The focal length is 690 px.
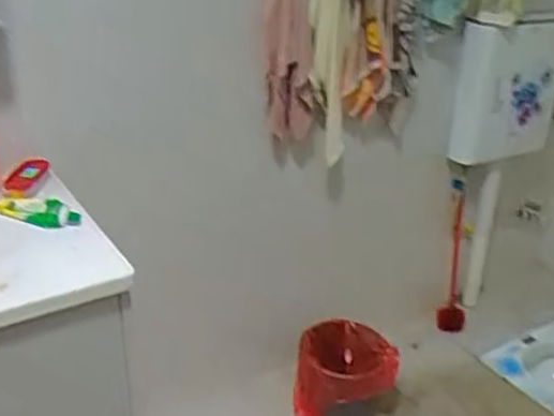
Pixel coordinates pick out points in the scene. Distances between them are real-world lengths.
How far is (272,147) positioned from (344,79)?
0.243m

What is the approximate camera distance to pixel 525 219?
95.11 inches

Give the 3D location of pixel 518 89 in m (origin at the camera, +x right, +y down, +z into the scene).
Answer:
(0.681, -0.335, 1.941)

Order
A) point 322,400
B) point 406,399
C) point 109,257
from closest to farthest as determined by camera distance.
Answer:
point 109,257 < point 322,400 < point 406,399

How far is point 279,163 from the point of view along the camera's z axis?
68.22 inches

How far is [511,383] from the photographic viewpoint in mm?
2028

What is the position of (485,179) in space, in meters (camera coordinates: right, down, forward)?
(0.608, -0.083, 2.000)

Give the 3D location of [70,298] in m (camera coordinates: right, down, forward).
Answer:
(-0.325, 0.142, 1.080)

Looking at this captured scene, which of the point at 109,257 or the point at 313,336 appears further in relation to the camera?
the point at 313,336

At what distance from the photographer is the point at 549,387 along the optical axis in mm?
2009

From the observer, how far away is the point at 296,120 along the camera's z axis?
1.749m

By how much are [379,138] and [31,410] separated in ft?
4.596

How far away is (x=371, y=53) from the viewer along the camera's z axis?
1.749 metres

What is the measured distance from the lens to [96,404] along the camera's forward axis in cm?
106.0

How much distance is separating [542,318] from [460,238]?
1.194 feet

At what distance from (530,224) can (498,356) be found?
568 mm

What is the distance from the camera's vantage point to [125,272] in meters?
1.147

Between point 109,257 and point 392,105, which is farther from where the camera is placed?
point 392,105

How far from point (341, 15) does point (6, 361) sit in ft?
3.312

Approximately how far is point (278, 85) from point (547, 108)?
2.815 feet

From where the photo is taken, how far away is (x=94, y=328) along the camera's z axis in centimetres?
106.6

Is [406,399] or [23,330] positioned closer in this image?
[23,330]

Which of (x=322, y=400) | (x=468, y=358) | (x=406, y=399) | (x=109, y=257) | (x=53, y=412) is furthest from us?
(x=468, y=358)
